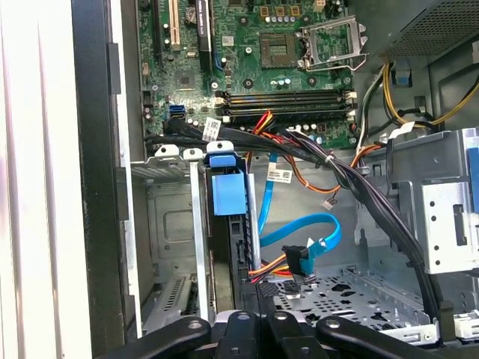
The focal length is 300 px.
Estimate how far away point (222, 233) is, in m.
0.197
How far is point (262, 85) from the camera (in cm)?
34.1
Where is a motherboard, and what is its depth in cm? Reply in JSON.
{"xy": [225, 60], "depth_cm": 32.8}
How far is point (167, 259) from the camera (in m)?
0.337
